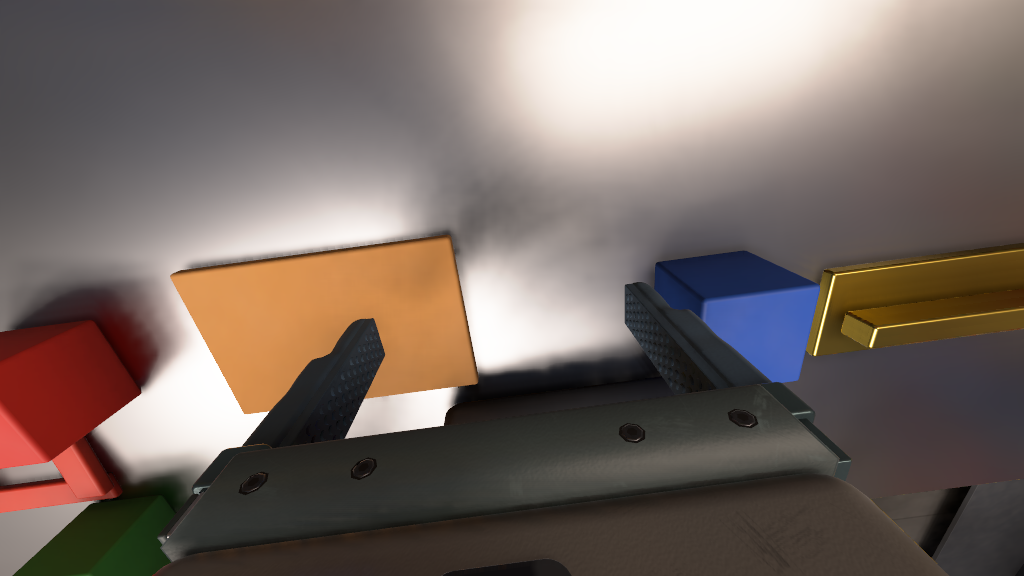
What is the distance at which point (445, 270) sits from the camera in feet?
0.599

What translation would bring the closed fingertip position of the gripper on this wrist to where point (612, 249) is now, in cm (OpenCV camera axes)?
(5.8, -3.5, 2.8)

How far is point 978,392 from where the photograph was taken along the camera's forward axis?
24.4 cm

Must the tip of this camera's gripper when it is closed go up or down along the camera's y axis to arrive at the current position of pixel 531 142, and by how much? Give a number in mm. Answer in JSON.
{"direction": "up", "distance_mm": 82}

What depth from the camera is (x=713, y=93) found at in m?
0.164

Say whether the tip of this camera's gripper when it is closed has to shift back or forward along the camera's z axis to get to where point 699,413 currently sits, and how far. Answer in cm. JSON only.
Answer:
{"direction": "back", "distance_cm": 9.4}

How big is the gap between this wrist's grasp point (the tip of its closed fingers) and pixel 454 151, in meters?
0.082

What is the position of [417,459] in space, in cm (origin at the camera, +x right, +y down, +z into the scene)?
(-1.8, 3.2, 6.8)

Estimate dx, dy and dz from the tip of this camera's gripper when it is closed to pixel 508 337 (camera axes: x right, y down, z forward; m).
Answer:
(0.002, 0.014, 0.046)

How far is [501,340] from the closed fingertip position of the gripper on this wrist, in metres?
0.049

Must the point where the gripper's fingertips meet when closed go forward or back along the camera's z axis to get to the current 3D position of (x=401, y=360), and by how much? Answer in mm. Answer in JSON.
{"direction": "forward", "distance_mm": 39}

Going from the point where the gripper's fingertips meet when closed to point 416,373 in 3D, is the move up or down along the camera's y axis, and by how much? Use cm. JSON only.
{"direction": "down", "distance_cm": 3.4}

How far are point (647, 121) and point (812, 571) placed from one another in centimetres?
16.9

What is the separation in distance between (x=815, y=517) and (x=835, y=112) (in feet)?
0.654

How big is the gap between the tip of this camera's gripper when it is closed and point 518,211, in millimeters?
56

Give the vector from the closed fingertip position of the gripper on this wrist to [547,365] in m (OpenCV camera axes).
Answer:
(0.026, 0.032, 0.055)

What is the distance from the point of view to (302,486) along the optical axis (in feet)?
0.214

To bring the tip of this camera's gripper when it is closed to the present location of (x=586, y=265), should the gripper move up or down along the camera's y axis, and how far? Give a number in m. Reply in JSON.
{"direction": "up", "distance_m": 0.027}

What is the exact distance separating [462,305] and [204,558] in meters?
0.142

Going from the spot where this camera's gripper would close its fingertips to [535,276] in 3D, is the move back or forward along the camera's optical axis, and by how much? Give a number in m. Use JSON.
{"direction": "forward", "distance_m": 0.032}
